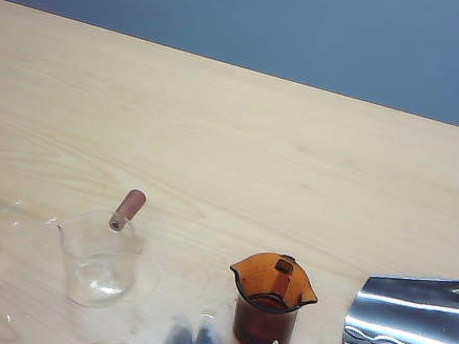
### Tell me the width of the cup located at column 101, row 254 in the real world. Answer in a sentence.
In reality, the cup located at column 101, row 254 is 69mm wide.

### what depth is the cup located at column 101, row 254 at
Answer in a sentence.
The distance from the camera to the cup located at column 101, row 254 is 461mm.

